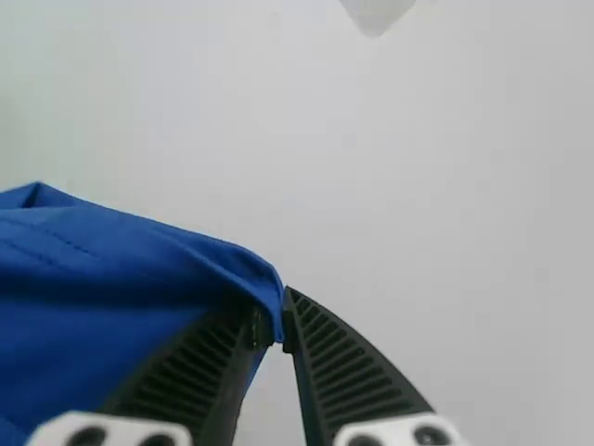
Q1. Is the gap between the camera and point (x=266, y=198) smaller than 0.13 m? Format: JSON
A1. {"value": false}

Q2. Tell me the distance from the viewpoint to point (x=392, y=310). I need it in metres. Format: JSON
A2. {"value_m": 0.317}

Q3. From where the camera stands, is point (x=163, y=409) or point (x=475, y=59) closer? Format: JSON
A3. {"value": "point (x=163, y=409)"}

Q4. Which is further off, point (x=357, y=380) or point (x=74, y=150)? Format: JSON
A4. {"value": "point (x=74, y=150)"}

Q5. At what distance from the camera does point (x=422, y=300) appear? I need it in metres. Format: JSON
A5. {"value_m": 0.317}

